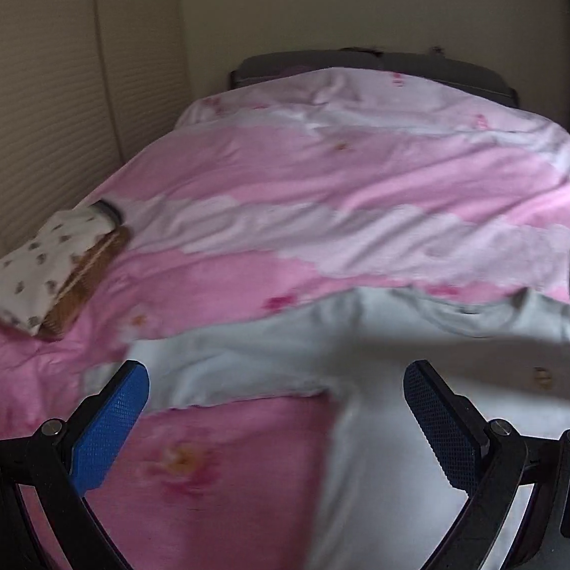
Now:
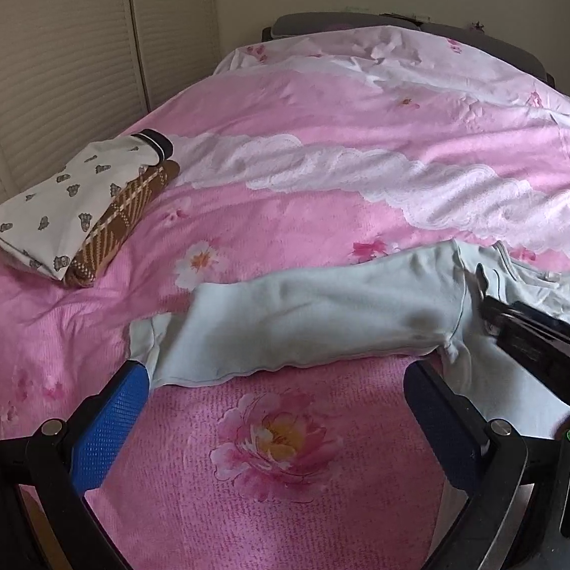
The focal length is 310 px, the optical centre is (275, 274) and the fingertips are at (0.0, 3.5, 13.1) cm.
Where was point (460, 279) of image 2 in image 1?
[360, 324]
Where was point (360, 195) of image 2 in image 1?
[276, 253]
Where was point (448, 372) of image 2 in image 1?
[333, 410]
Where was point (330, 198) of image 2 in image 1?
[248, 258]
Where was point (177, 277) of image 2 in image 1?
[121, 334]
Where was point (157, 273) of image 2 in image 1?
[108, 330]
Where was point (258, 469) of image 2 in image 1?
[167, 481]
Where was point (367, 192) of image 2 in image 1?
[284, 248]
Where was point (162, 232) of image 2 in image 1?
[114, 294]
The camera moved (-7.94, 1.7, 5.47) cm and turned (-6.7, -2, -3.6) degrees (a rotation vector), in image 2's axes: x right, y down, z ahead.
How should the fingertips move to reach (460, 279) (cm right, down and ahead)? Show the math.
Same point in image 1: (360, 324)
Lens distortion: too large to triangulate
Depth ≈ 25.3 cm
Right of the camera ≈ 17.4 cm
Down from the camera ≈ 0.4 cm
From the fingertips = (right, down, depth) - fingertips = (17.4, 0.4, 25.3) - (0.0, 3.5, 13.1) = (17.4, -3.1, 12.2) cm
Between the fingers? no
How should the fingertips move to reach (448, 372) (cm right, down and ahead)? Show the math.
Same point in image 1: (333, 410)
Lens distortion: too large to triangulate
Depth ≈ 19.6 cm
Right of the camera ≈ 12.8 cm
Down from the camera ≈ 7.3 cm
From the fingertips = (right, down, depth) - fingertips = (12.8, 7.3, 19.6) - (0.0, 3.5, 13.1) = (12.8, 3.8, 6.5) cm
Between the fingers? no
